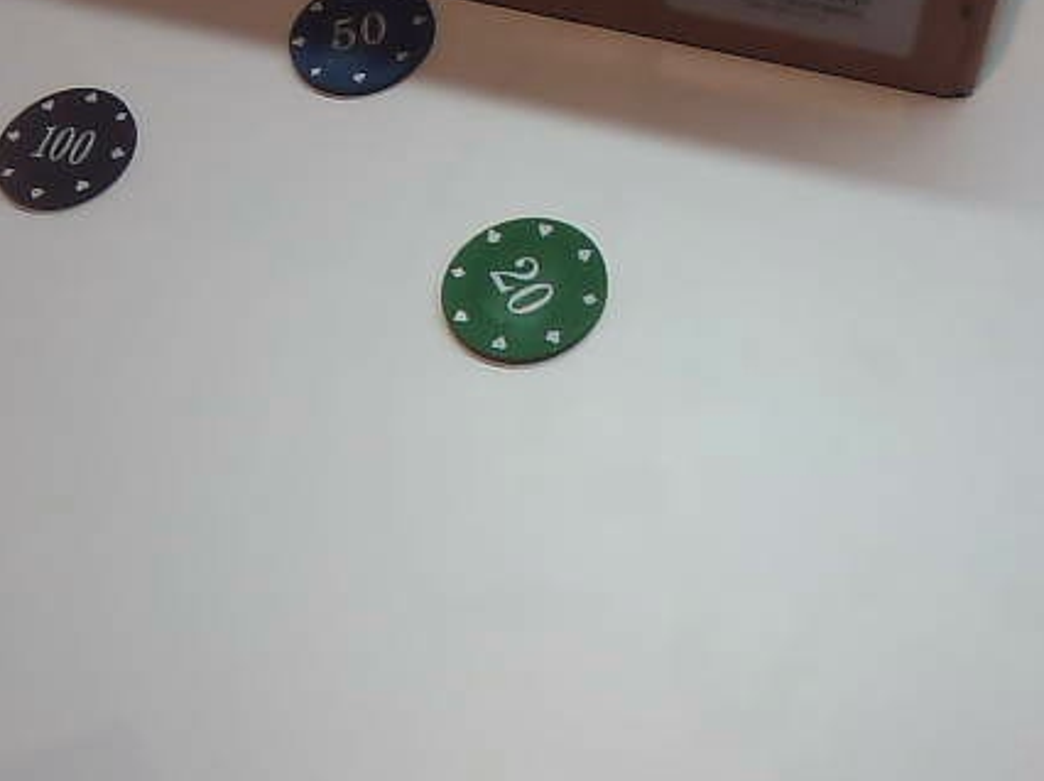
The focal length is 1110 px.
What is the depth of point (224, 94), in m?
0.296
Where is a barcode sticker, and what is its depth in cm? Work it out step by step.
Pixel: (868, 8)
Edges: (682, 11), (922, 11)
Apparent size = 922 - 682 = 240 px
Actual size ≈ 5.7 cm
Depth = focal length · actual size / apparent size = 1110 · 5.7 / 240 = 26.4 cm
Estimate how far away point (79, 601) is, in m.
0.245
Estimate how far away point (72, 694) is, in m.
0.237
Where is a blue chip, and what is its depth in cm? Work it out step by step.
Pixel: (366, 33)
Edges: (296, 59), (433, 13)
Apparent size = √((433 - 296)² + (59 - 13)²) = 145 px
Actual size ≈ 3.8 cm
Depth = focal length · actual size / apparent size = 1110 · 3.8 / 145 = 29.1 cm
